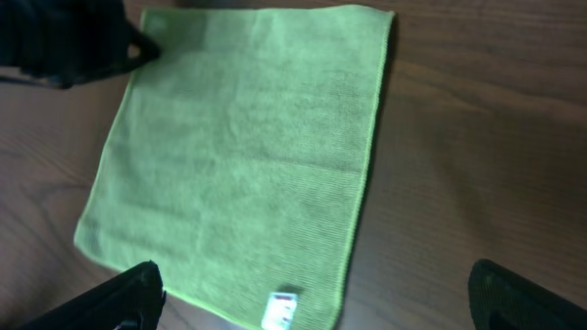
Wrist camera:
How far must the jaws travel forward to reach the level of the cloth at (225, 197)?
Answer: 19.3 cm
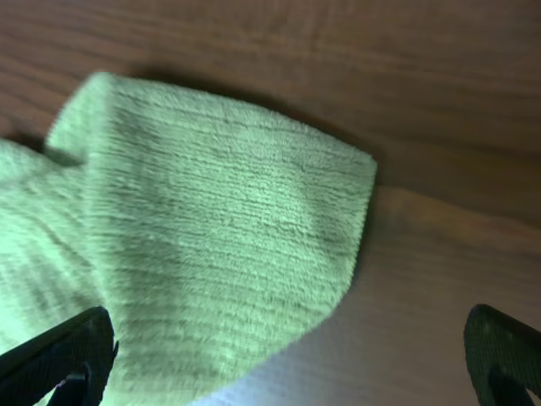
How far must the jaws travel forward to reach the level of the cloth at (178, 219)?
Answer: 9.7 cm
